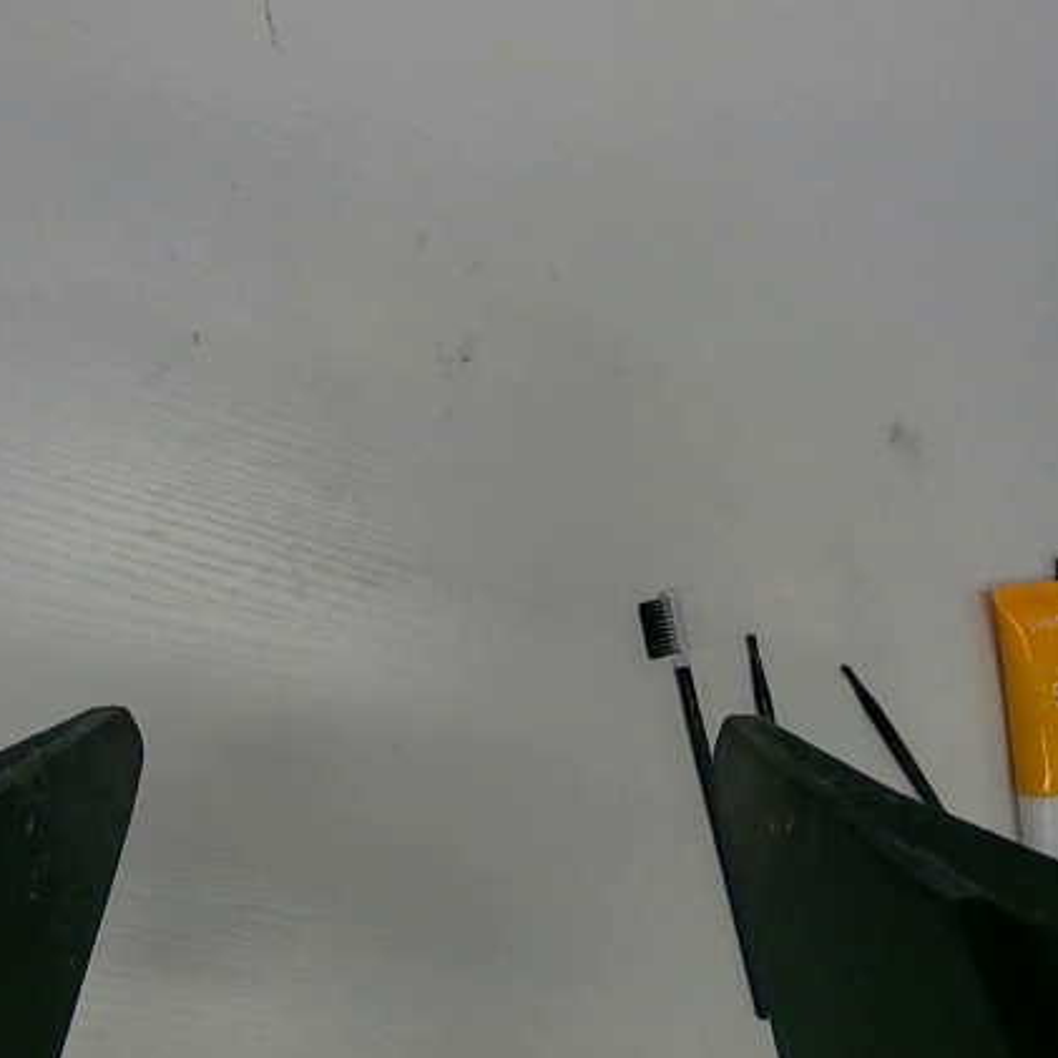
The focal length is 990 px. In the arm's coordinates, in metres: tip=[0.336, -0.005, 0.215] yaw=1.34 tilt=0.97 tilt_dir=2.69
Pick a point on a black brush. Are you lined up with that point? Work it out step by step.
Black brush: pixel (659, 614)
Going straight down, the gripper lands at: (275, 696)
Gap right in the image: about 0.144 m
Gap up in the image: about 0.031 m
Image right, in the arm's axes = (cos(yaw), sin(yaw)) = (cos(1.34), sin(1.34)) = (0.229, 0.973)
Image up, in the arm's axes = (-sin(yaw), cos(yaw)) = (-0.973, 0.229)
Move = gap right * image right + gap up * image up = 0.144 * (0.229, 0.973) + 0.031 * (-0.973, 0.229) = (0.003, 0.147) m
New position = tip + move = (0.336, -0.005) + (0.003, 0.147) = (0.339, 0.142) m
Length of the move = sqrt(0.003^2 + 0.147^2) = 0.147 m
Lined up (within 0.02 m)? 0.147 >= 0.02, so no
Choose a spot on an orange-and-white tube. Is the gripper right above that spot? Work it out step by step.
Orange-and-white tube: pixel (1039, 614)
Going straight down, the gripper lands at: (275, 696)
Gap right in the image: about 0.315 m
Gap up in the image: about 0.033 m
Image right, in the arm's axes = (cos(yaw), sin(yaw)) = (cos(1.34), sin(1.34)) = (0.229, 0.973)
Image up, in the arm's axes = (-sin(yaw), cos(yaw)) = (-0.973, 0.229)
Move = gap right * image right + gap up * image up = 0.315 * (0.229, 0.973) + 0.033 * (-0.973, 0.229) = (0.040, 0.314) m
New position = tip + move = (0.336, -0.005) + (0.040, 0.314) = (0.376, 0.309) m
Length of the move = sqrt(0.040^2 + 0.314^2) = 0.317 m
Lined up (within 0.02 m)? 0.317 >= 0.02, so no
